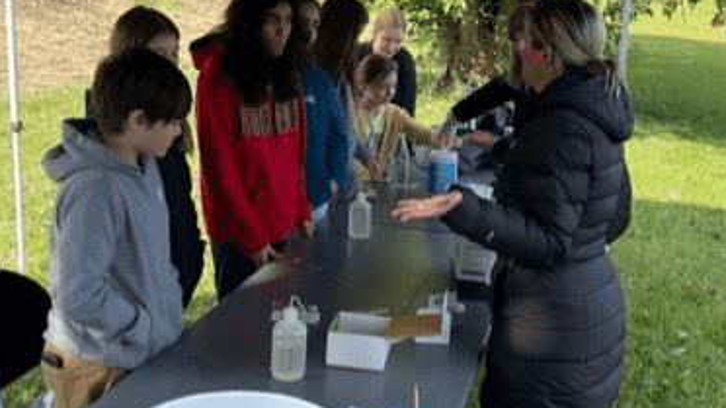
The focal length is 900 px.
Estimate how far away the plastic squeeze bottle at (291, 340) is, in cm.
212.9
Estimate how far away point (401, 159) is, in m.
4.410
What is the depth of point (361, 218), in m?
3.482
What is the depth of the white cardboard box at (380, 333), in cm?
230.5
